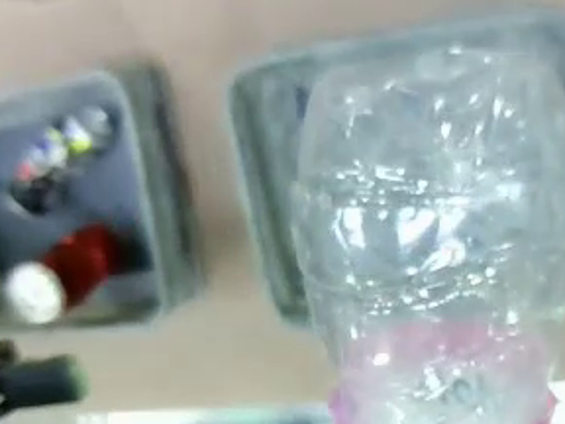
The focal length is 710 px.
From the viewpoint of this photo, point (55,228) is 27.9 inches away.
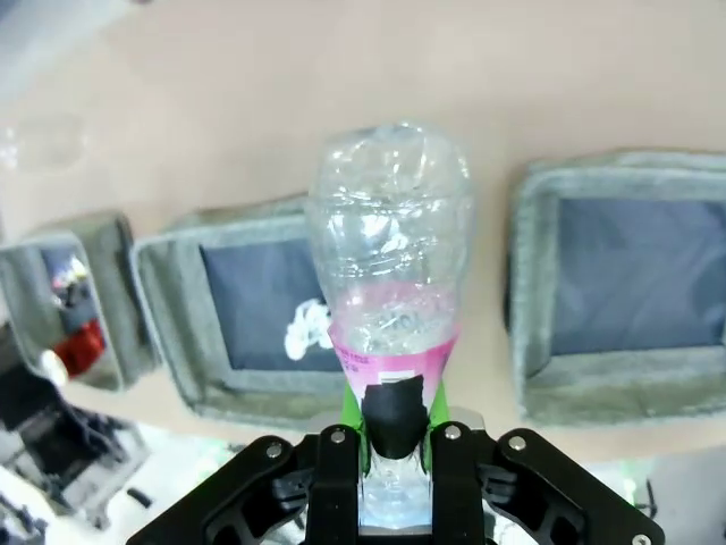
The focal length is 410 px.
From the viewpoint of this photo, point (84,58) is 16.4 inches away.
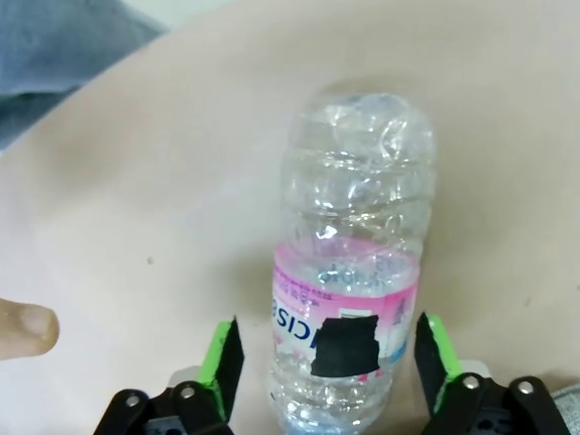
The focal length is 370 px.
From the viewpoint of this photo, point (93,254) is 7.0 inches away.
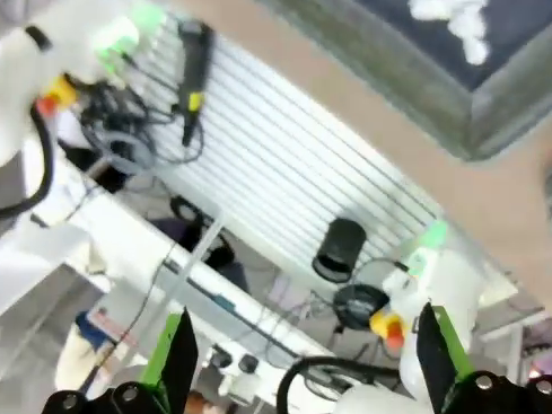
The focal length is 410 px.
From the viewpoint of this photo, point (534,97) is 12.3 inches away.
